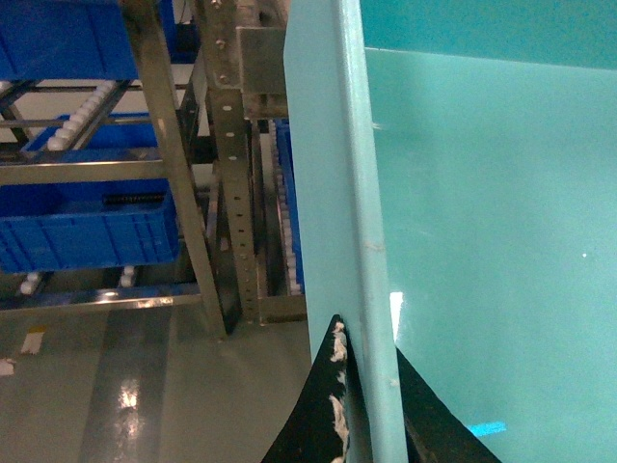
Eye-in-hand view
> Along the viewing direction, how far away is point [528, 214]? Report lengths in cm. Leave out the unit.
19.4
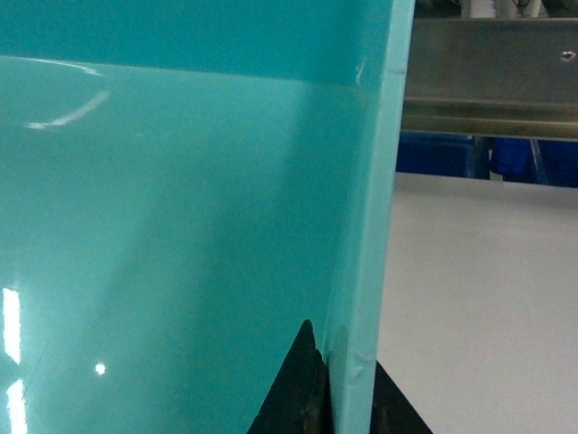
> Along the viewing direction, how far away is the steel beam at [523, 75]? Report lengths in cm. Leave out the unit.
37.3
